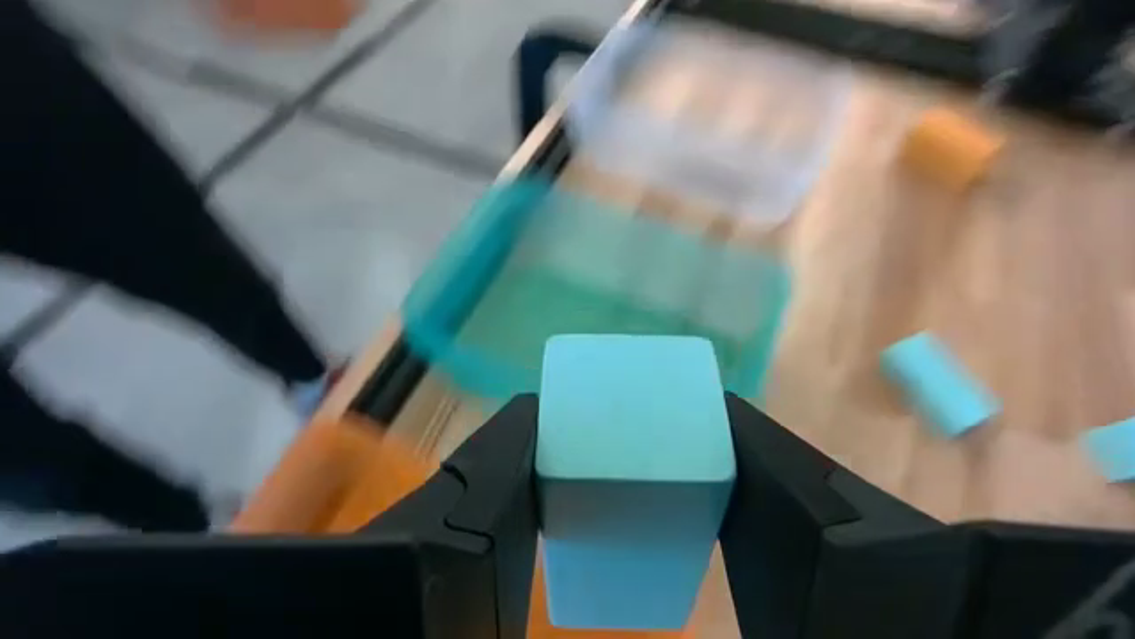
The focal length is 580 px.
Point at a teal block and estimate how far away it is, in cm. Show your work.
Position in the image: (634, 465)
Opposite edges: (538, 481), (733, 481)
Apparent size = 733 - 538 = 195 px
True size ~ 2.9 cm
Distance = focal length * true size / apparent size = 580 * 2.9 / 195 = 8.6 cm
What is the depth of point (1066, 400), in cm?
34.6
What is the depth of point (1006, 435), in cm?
33.2
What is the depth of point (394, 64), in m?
2.085
